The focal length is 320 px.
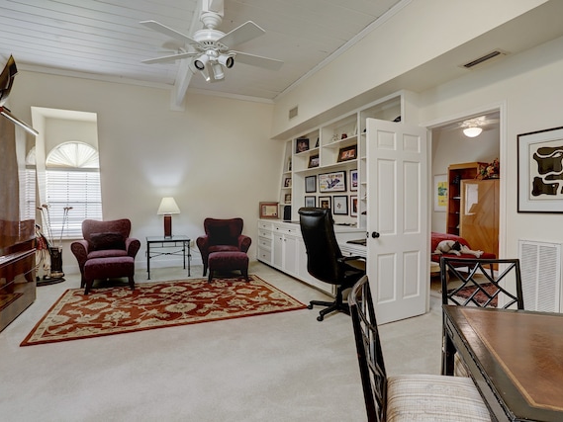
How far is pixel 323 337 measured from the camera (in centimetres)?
275

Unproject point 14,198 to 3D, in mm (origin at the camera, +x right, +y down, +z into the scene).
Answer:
(-2601, -125, 3164)

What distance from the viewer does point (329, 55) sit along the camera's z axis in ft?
13.4

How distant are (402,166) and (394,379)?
7.58 feet

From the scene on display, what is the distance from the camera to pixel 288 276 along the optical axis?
5.00m

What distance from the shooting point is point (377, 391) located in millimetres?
1062

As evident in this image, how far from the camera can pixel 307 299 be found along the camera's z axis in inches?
150

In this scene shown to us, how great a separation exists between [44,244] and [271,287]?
3379 millimetres

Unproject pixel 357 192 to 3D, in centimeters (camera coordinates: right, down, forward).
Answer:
(102, -25, 429)

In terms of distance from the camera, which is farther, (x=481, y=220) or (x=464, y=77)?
(x=481, y=220)

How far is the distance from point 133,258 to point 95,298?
0.67m

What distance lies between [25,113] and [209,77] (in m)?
3.09

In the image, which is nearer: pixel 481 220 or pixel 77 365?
pixel 77 365

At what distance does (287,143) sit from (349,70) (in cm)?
263

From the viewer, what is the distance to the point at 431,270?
4.56 m

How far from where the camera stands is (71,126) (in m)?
5.18

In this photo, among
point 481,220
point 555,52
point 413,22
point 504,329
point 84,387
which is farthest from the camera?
point 481,220

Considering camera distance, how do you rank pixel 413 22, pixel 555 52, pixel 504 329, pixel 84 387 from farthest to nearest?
pixel 413 22
pixel 555 52
pixel 84 387
pixel 504 329

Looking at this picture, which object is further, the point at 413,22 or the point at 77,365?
the point at 413,22

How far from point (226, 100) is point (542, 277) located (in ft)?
17.0

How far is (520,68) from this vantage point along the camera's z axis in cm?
257

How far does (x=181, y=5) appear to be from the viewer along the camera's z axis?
3039mm

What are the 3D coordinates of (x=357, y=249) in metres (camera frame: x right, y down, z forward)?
(0.78, 0.39, 3.30)
